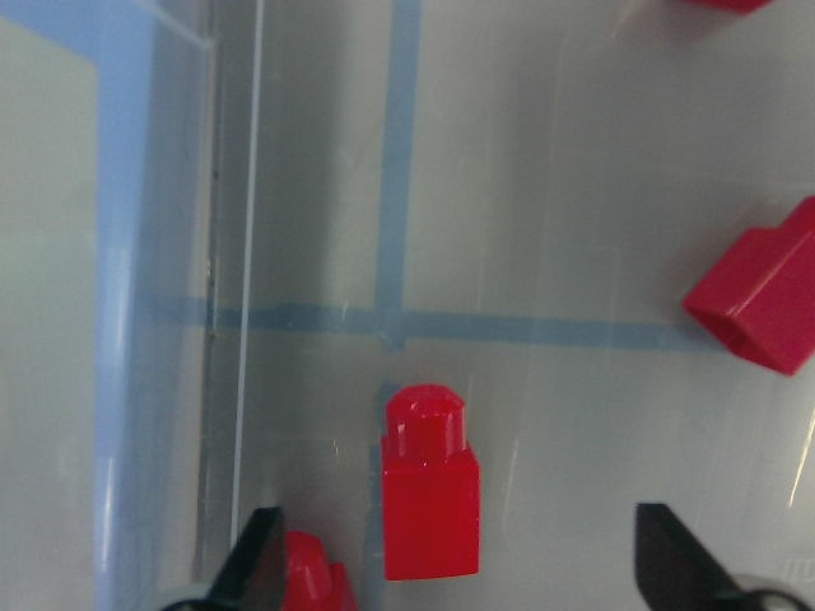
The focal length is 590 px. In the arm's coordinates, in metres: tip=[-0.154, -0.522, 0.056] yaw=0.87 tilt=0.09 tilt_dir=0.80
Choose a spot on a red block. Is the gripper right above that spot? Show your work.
Red block: at (431, 476)
Going straight down, the gripper lands at: (445, 485)
Offset right in the picture ≈ -0.004 m
Offset up in the picture ≈ 0.003 m
Picture right, in the arm's axes = (cos(yaw), sin(yaw)) = (cos(0.87), sin(0.87)) = (0.645, 0.764)
Picture up, in the arm's axes = (-sin(yaw), cos(yaw)) = (-0.764, 0.645)
Move = offset right × picture right + offset up × picture up = -0.004 × (0.645, 0.764) + 0.003 × (-0.764, 0.645) = (-0.005, -0.001) m
New position = tip + move = (-0.154, -0.522) + (-0.005, -0.001) = (-0.159, -0.523) m
Distance to move = √((-0.005)² + (-0.001)²) = 0.005 m
Lined up (within 0.02 m)? 0.005 < 0.02, so yes
